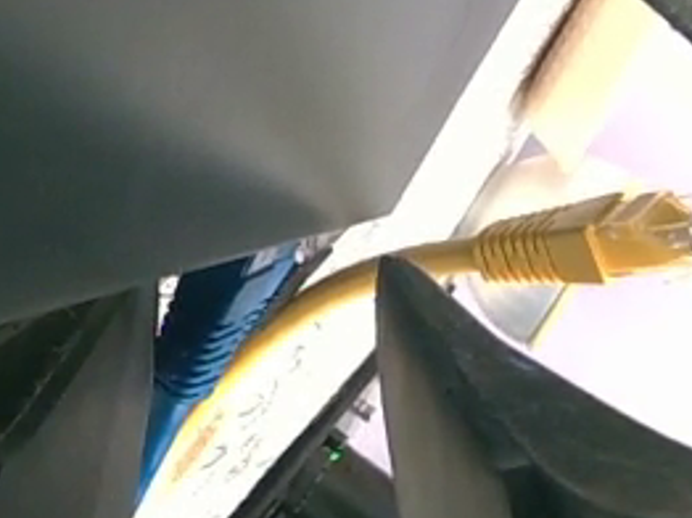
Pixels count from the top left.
Query: Let me know the depth of the yellow plug seen at 632,233. Answer in a sentence.
Result: It's 14.0 cm away.
Query: How far away from the viewer does the point at 508,83 sit? Tell me briefly.
Result: Somewhere near 41.9 cm.
Query: How far does the point at 225,112 lie from the point of view of this shot? Answer in a sentence.
Result: It's 8.9 cm away.
